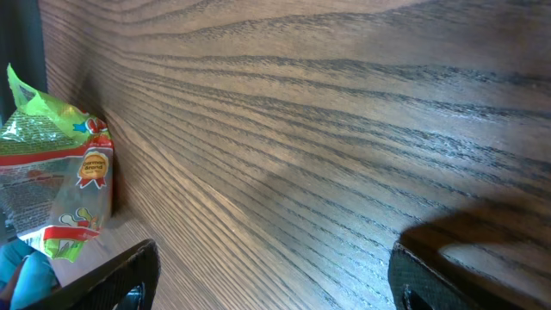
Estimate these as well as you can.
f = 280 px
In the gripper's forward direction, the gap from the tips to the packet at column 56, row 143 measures 13 cm.
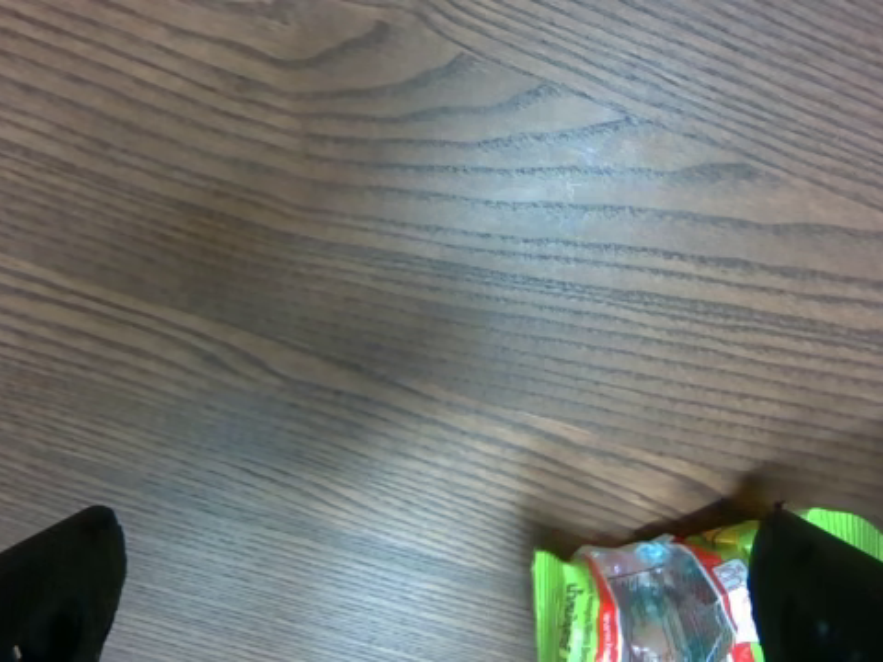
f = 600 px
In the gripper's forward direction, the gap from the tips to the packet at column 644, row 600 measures 9 cm.
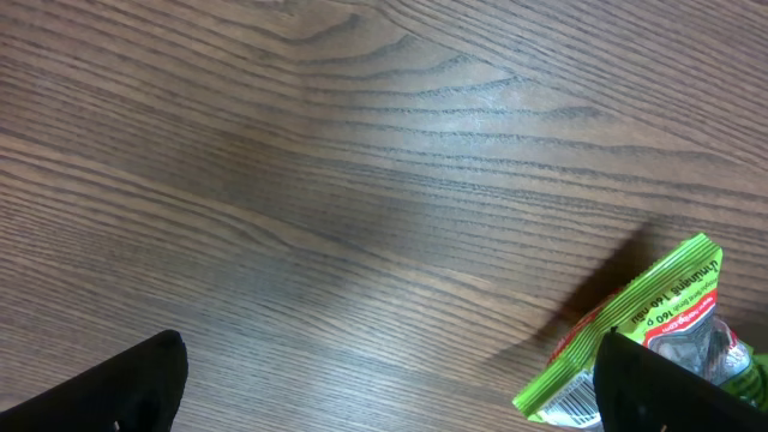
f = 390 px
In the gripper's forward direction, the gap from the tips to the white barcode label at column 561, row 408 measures 7 cm.
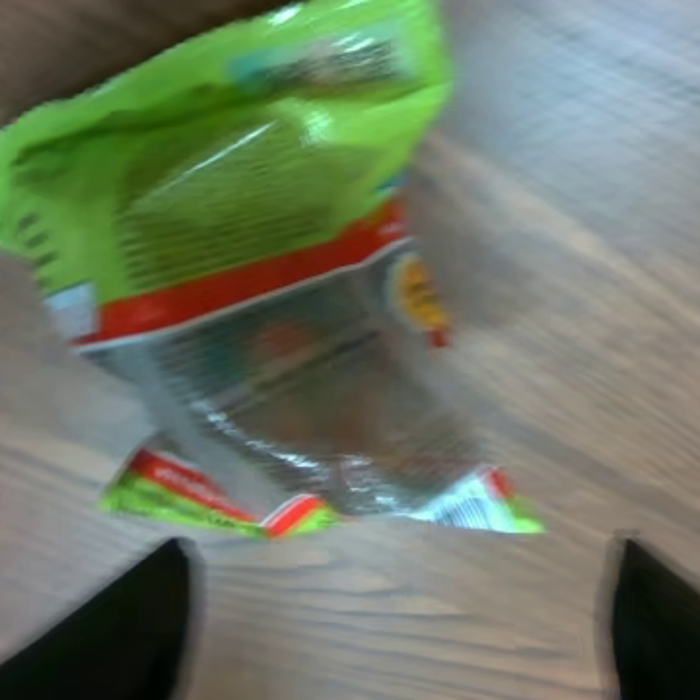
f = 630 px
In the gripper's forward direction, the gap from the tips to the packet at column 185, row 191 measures 7 cm.
